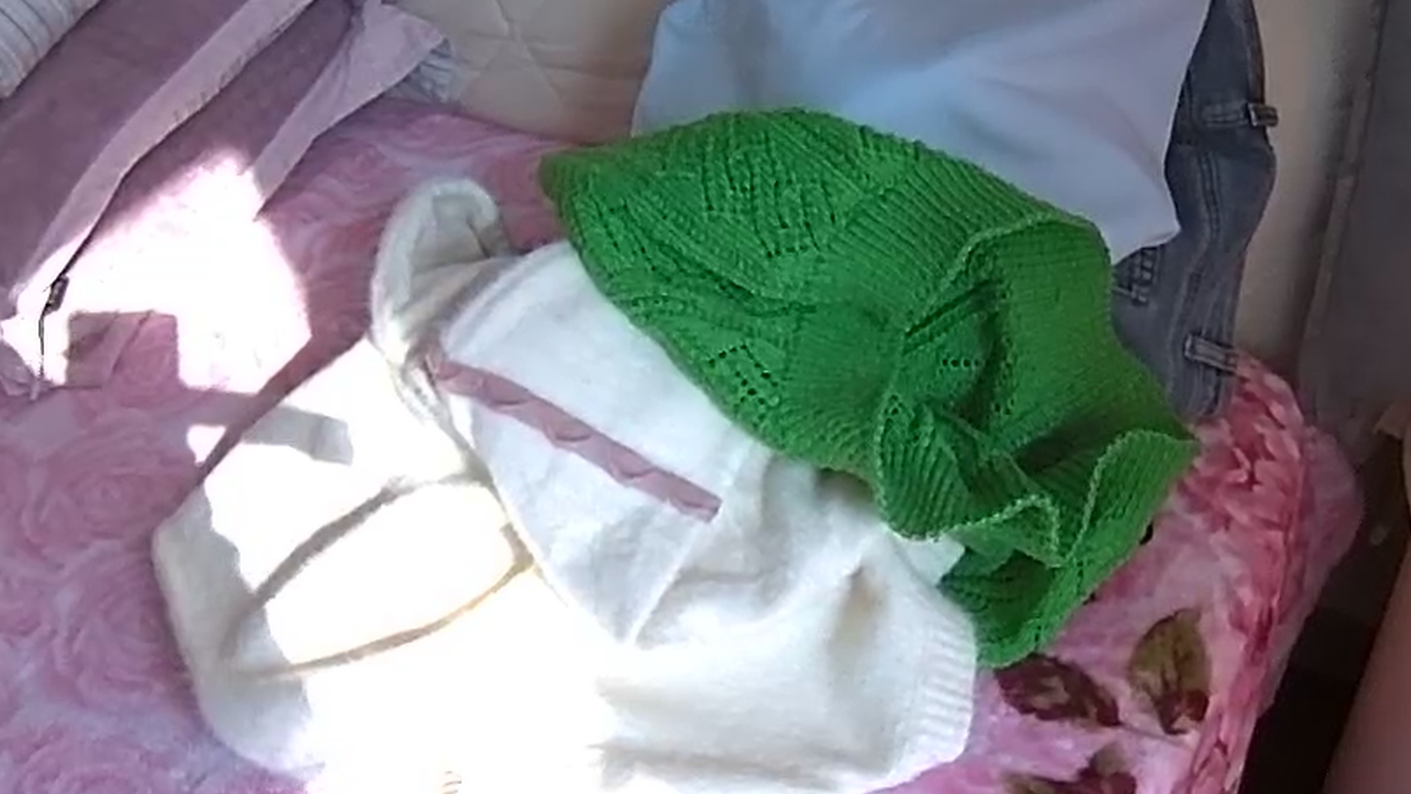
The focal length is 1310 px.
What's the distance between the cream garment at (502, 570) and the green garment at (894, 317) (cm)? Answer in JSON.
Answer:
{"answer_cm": 22.2}
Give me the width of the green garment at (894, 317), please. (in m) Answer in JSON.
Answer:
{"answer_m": 0.164}
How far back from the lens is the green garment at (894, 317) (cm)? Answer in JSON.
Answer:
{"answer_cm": 60.6}
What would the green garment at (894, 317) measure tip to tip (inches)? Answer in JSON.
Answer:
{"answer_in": 11.6}
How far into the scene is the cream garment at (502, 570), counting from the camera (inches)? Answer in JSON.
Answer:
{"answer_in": 24.2}
